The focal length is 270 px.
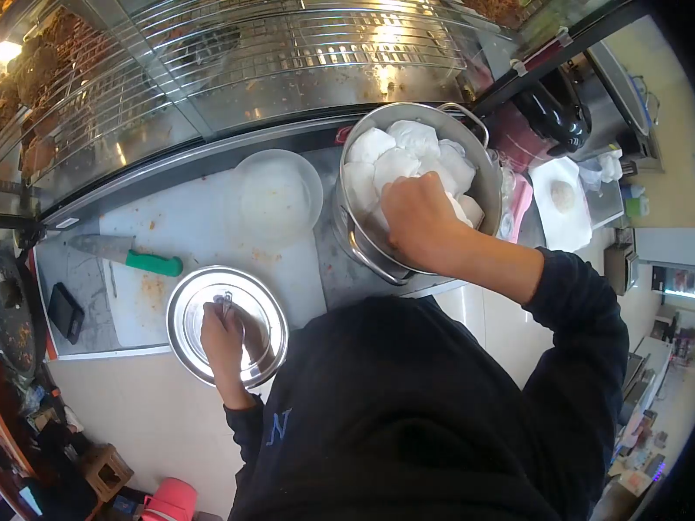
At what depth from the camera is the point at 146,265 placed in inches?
14.71

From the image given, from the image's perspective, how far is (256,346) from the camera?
1.408 ft

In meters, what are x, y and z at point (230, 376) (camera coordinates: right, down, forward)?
(-0.160, 0.165, 0.326)

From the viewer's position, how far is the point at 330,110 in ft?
1.055

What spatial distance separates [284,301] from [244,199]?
0.186 meters

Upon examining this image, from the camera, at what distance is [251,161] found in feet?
1.255

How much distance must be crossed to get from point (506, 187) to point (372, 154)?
0.297 metres

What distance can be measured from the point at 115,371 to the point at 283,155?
1654mm

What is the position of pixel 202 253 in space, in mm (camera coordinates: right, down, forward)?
(-247, -12, 411)

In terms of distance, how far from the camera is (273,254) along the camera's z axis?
1.412 feet

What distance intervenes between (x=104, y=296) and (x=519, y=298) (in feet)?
2.277

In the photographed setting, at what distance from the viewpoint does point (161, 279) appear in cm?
40.1

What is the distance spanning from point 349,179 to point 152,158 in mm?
277

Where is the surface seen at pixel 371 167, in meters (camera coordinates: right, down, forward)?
(0.033, -0.118, 0.327)

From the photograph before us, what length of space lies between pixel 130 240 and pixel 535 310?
62.5cm

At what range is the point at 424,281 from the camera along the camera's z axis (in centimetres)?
48.5

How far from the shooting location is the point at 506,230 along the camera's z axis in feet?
1.421

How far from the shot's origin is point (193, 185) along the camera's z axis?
410 millimetres
